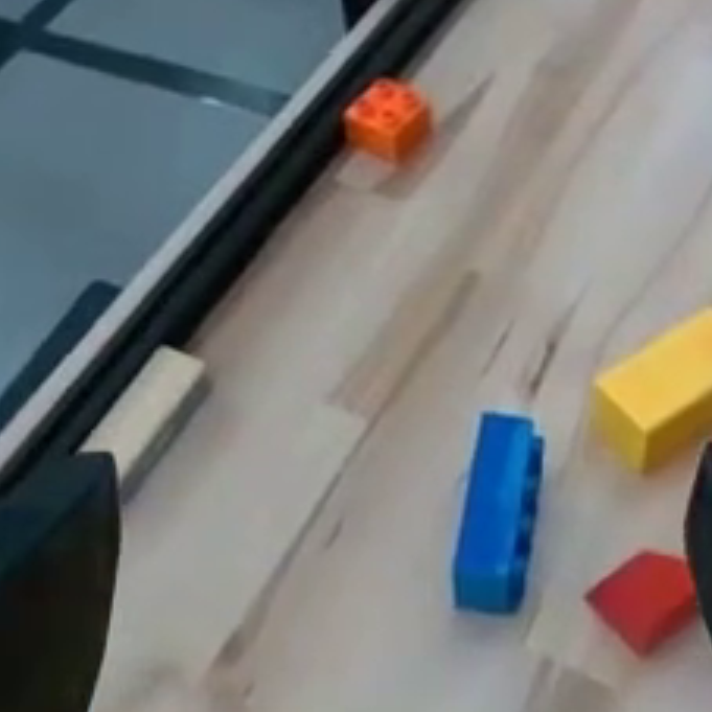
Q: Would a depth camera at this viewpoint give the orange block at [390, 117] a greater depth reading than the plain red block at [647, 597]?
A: yes
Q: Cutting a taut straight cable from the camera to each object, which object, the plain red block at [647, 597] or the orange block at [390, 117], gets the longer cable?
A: the orange block
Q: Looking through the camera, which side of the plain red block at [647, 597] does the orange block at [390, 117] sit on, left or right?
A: left
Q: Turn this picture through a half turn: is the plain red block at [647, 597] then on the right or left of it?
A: left
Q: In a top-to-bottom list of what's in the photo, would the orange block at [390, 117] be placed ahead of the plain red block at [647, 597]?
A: yes
